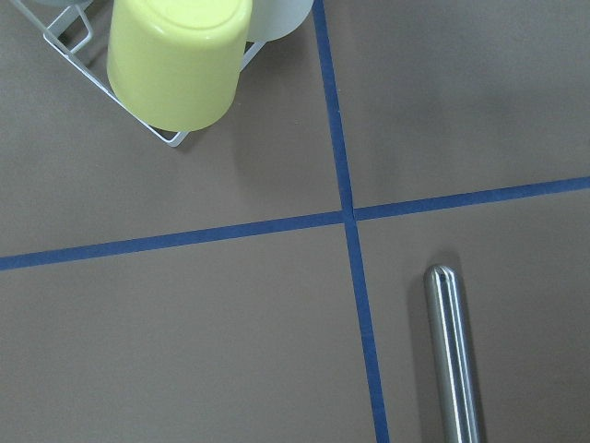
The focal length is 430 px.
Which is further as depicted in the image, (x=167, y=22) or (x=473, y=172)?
(x=473, y=172)

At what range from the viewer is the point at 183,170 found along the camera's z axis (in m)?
0.34

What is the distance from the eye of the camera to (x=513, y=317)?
1.101 feet

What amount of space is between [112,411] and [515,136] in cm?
38.0

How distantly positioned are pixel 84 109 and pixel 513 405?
0.41 meters

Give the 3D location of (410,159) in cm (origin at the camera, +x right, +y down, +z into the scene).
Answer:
(9.2, -5.2, 34.2)

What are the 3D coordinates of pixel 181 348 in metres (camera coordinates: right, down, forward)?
(-0.087, 0.094, 0.326)

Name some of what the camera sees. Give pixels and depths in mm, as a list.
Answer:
- yellow cup [175,59]: 196 mm

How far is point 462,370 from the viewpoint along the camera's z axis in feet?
1.04

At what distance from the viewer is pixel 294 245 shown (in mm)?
334

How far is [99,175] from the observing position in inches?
13.10

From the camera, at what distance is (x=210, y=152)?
337mm

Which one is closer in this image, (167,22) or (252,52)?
(167,22)

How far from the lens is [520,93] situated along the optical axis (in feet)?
1.15

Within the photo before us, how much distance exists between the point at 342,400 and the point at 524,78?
29.5cm

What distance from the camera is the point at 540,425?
1.083ft

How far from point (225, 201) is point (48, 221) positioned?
0.14 meters

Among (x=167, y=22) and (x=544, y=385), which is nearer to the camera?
(x=167, y=22)
